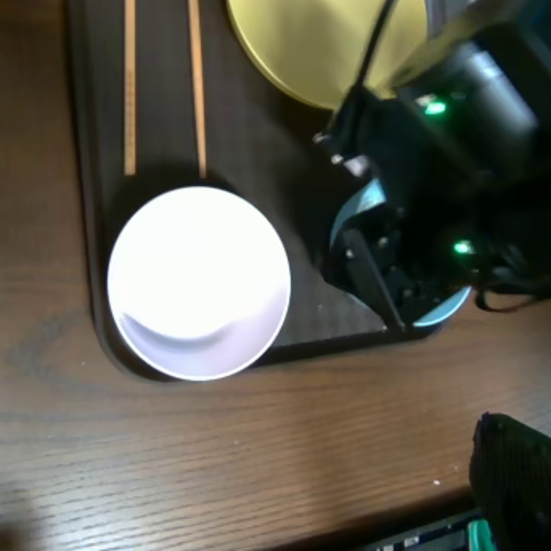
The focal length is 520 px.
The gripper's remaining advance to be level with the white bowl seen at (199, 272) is 25 cm.
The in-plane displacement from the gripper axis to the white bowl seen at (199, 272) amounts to 1 cm to the left and 9 cm down.
